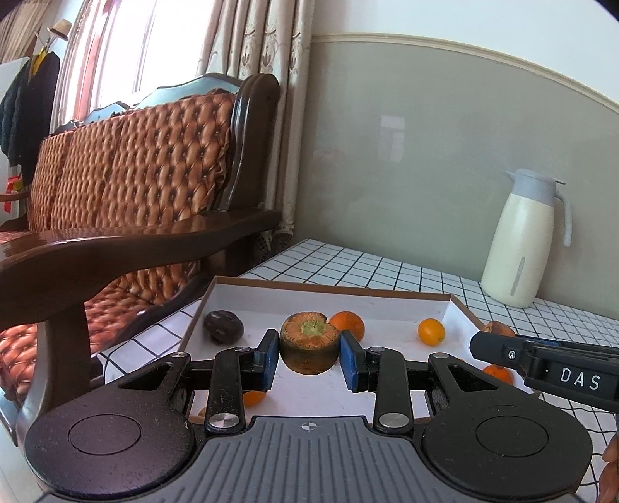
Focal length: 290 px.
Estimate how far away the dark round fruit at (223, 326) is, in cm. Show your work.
True size ≈ 3.6 cm
Edge pixels: (209, 337), (237, 316)
Size in pixels = √((237 - 209)² + (337 - 316)²) = 35 px
Depth = focal length × true size / size in pixels = 290 × 3.6 / 35 = 29.8 cm
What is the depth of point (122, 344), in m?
0.26
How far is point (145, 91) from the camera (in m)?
0.96
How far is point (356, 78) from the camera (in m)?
0.59
